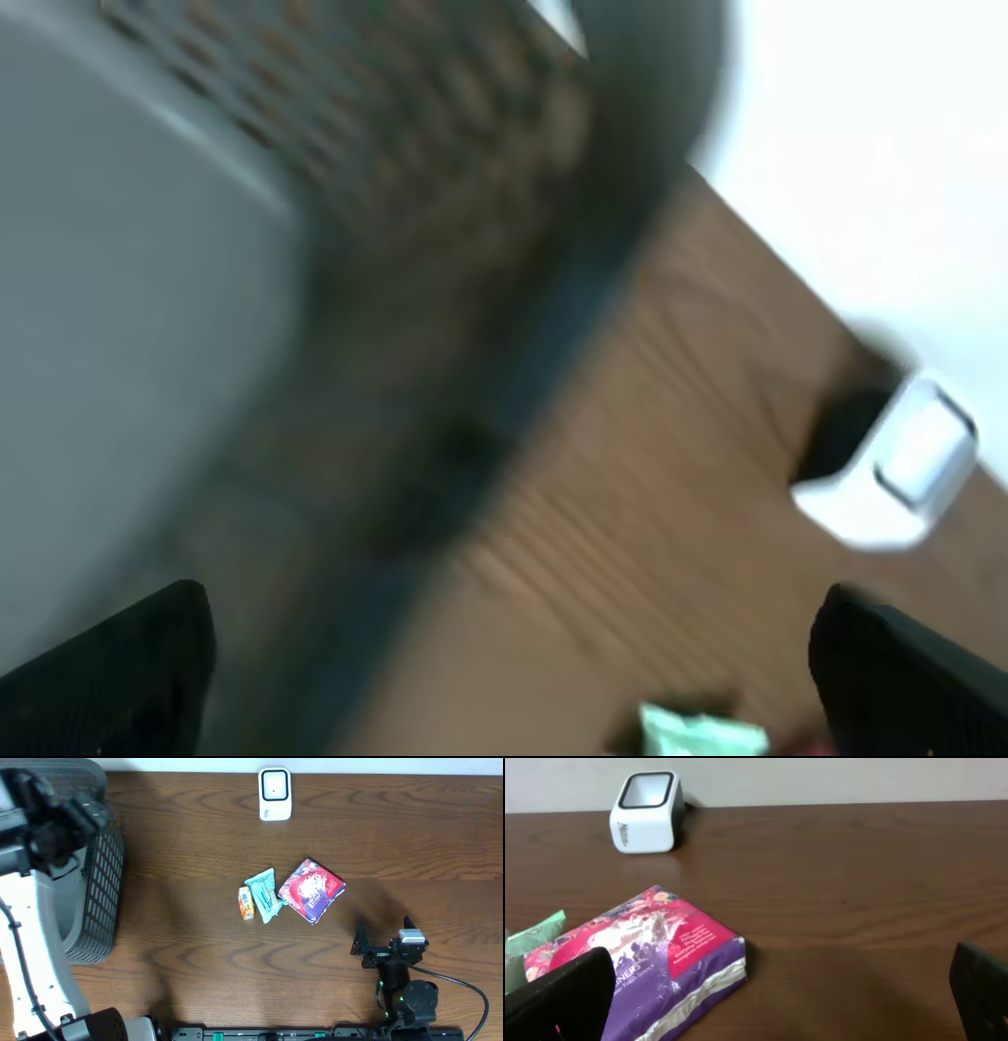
To grasp the pouch at x=658, y=955, the jaws have to slide left.
The gap from the gripper tips to the teal packet at x=523, y=944 is around 29.4 centimeters.
In camera coordinates, the pouch at x=658, y=955 has a depth of 23.5 centimeters.
